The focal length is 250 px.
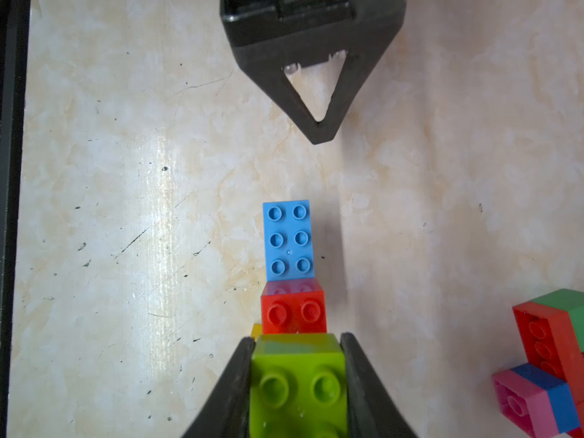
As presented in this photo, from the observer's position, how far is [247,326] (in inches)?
8.43

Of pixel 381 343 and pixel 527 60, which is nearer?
pixel 381 343

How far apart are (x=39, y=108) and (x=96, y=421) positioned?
24.9 centimetres

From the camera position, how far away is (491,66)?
9.38 inches

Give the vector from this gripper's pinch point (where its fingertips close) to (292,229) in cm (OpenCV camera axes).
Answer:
(-0.3, -4.1, 6.5)

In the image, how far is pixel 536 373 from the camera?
8.19 inches

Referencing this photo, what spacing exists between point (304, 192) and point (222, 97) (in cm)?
11.1

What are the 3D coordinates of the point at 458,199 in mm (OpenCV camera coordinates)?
(160, -18, 229)

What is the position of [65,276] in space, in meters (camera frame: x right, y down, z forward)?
(-0.187, 0.044, 0.210)

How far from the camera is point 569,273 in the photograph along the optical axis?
9.04 inches

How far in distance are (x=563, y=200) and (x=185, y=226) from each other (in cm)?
36.1

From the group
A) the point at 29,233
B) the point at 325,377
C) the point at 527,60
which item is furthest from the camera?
the point at 527,60

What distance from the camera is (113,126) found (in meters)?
0.22

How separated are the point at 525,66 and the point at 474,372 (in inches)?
11.23

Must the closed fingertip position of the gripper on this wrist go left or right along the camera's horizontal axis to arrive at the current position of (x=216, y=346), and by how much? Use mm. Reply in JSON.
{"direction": "left", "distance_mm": 66}

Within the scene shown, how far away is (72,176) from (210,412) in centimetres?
23.9

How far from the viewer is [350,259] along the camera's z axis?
0.726 feet

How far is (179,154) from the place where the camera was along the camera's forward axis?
22.0 cm

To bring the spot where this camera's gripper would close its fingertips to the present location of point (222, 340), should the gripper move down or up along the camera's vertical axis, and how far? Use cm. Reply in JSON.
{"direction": "down", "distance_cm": 4.8}

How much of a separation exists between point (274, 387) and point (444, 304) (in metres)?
0.20

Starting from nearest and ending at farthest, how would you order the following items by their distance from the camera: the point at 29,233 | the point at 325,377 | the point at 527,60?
the point at 325,377
the point at 29,233
the point at 527,60

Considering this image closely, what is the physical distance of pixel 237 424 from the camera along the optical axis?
0.232 feet

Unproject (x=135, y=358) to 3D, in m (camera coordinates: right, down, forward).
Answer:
(-0.128, 0.106, 0.209)

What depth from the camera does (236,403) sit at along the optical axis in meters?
0.07

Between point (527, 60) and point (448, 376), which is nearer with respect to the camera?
point (448, 376)

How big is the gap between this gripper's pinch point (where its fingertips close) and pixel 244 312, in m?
0.13
